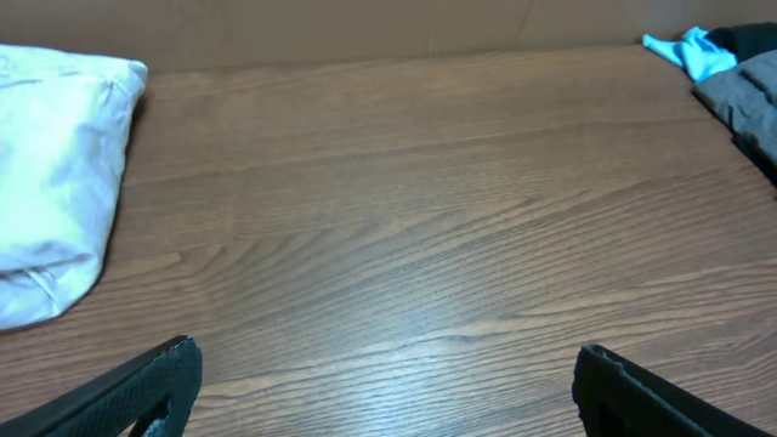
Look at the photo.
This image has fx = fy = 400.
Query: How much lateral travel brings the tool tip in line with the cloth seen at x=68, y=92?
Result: Left: 0.286 m.
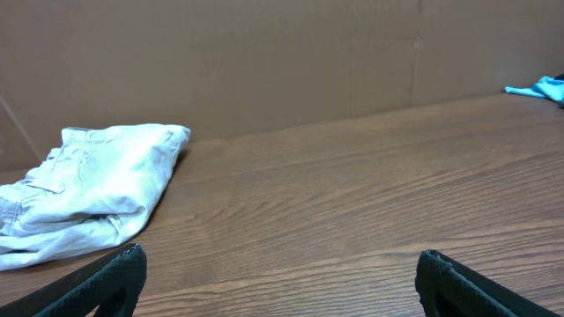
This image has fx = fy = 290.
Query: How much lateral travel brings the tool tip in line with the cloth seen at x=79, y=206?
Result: Left: 0.253 m.
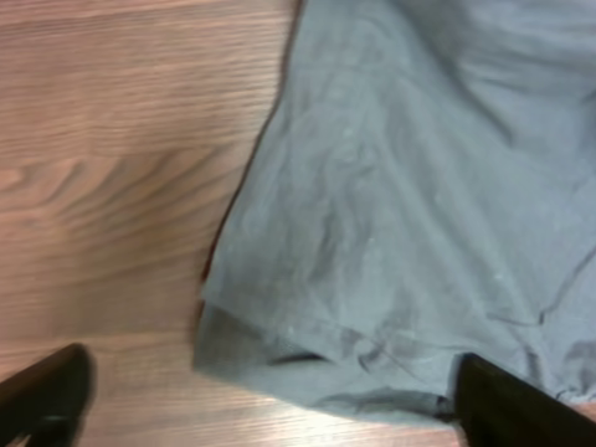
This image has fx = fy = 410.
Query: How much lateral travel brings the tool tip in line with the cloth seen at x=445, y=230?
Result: Right: 0.122 m.
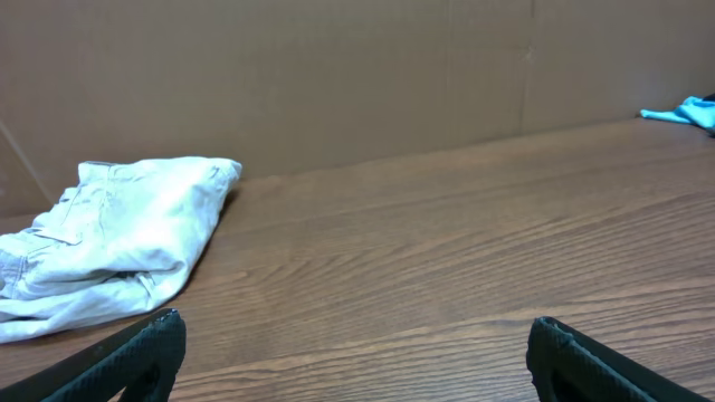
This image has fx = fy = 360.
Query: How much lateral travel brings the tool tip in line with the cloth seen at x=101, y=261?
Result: Left: 0.253 m.
